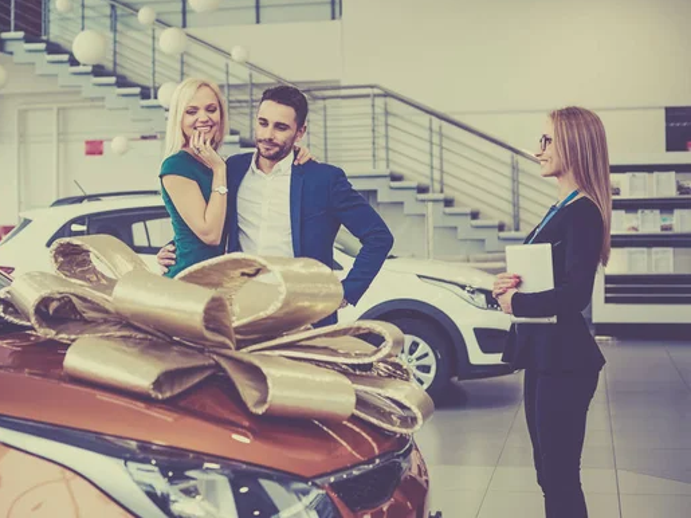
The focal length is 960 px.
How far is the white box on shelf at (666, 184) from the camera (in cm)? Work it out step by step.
Edges: (665, 171), (665, 197)
Actual span ≈ 26.5 cm
Span in the image = 197 - 171 = 26 px
Depth = focal length * actual span / span in the image = 960 * 26.5 / 26 = 978.5 cm
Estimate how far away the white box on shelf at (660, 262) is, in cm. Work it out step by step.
Edges: (662, 247), (662, 274)
Actual span ≈ 27.7 cm
Span in the image = 274 - 247 = 27 px
Depth = focal length * actual span / span in the image = 960 * 27.7 / 27 = 984.9 cm
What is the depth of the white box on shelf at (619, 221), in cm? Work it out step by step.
Edges: (618, 210), (618, 233)
Actual span ≈ 24.5 cm
Span in the image = 233 - 210 = 23 px
Depth = focal length * actual span / span in the image = 960 * 24.5 / 23 = 1022.6 cm
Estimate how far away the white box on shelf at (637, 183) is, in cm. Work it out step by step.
Edges: (638, 172), (638, 197)
Actual span ≈ 26.3 cm
Span in the image = 197 - 172 = 25 px
Depth = focal length * actual span / span in the image = 960 * 26.3 / 25 = 1009.9 cm
